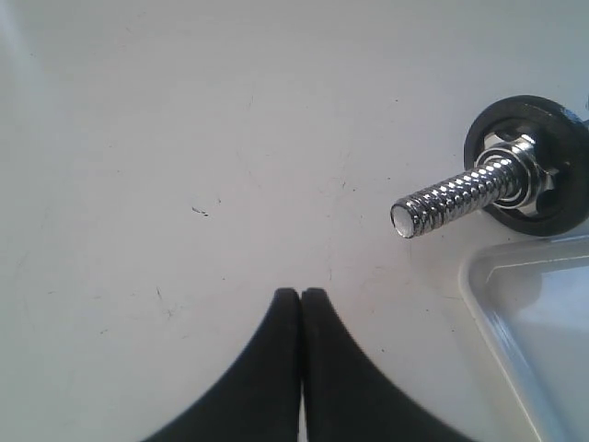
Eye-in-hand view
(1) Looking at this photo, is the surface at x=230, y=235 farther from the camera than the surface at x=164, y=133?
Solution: No
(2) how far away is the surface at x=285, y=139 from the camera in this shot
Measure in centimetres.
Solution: 34.5 centimetres
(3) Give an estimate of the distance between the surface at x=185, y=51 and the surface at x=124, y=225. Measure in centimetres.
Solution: 24.0 centimetres
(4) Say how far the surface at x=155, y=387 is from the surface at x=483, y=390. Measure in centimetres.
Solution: 15.0 centimetres
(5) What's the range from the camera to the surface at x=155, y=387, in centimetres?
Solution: 20.6 centimetres
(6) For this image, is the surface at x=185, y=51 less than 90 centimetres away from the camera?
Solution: Yes
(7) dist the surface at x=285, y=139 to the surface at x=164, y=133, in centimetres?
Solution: 9.2 centimetres
